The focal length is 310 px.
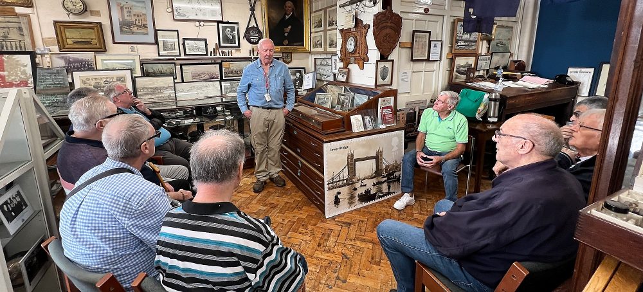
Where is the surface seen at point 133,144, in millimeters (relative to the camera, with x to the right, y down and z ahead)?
(-922, -8, 1543)

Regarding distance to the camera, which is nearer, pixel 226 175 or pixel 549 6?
pixel 226 175

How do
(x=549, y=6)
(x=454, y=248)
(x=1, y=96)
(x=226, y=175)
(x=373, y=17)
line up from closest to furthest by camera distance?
(x=226, y=175)
(x=454, y=248)
(x=1, y=96)
(x=373, y=17)
(x=549, y=6)

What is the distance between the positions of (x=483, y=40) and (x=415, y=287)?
393 centimetres

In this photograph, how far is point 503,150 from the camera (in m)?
1.57

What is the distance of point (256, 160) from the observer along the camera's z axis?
3.84m

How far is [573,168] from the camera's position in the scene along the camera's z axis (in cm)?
186

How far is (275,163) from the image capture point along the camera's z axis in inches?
154

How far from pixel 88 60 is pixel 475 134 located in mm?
4697

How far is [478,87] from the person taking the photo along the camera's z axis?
3889 millimetres

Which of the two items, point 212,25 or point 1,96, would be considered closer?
point 1,96

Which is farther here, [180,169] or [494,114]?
[494,114]

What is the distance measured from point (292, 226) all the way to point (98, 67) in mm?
3251

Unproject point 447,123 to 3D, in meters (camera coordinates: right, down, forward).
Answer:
(1.25, -0.23, 3.12)

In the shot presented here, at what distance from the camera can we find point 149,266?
4.62 feet

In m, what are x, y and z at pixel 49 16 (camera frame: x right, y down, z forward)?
(-3.20, -1.53, 3.71)

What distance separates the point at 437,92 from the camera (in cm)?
422

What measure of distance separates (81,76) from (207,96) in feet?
4.90

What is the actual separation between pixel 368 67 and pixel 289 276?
2.89m

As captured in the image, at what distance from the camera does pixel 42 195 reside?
1.96 m

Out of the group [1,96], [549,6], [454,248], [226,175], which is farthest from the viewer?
[549,6]

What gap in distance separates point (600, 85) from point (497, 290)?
4.24 meters

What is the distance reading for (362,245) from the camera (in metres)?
2.67
